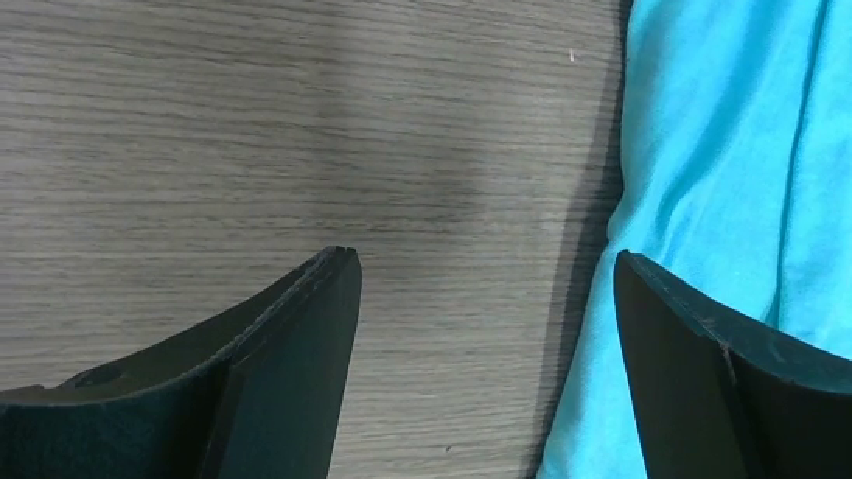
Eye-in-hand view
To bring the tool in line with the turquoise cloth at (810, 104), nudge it right.
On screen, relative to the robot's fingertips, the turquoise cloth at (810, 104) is higher.
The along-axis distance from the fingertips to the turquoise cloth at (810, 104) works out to 8.3 cm.
